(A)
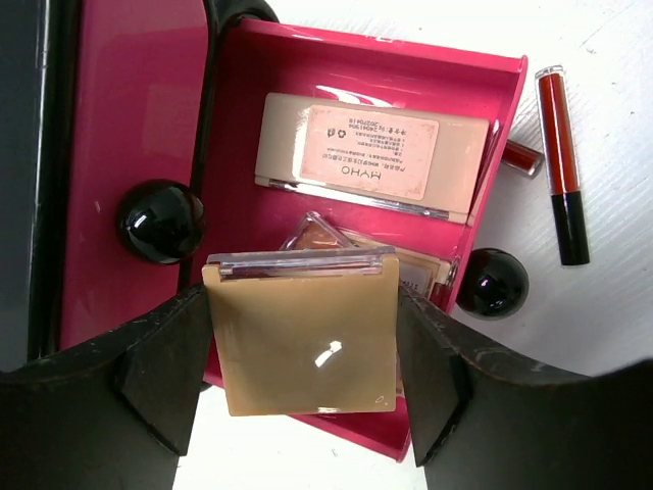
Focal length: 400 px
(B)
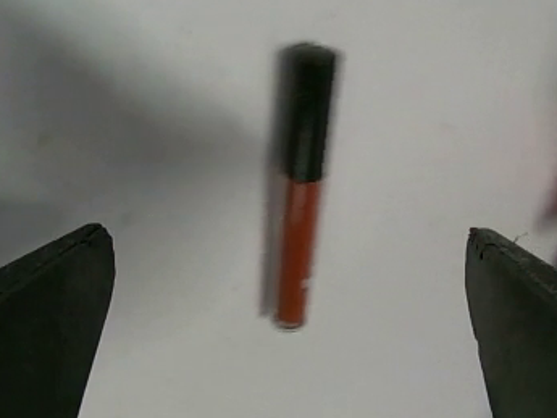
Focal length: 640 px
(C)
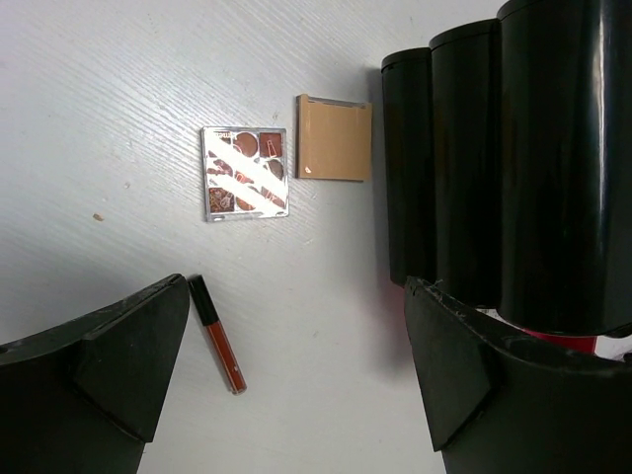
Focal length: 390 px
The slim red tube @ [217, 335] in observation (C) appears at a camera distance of 302 mm.
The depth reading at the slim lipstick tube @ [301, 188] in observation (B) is 189 mm.
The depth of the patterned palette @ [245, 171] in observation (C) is 303 mm.
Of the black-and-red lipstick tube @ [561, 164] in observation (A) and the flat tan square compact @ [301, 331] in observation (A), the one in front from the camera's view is the flat tan square compact.
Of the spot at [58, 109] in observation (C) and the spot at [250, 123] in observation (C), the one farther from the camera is the spot at [250, 123] in observation (C).
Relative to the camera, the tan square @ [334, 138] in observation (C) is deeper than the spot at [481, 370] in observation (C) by 246 mm.
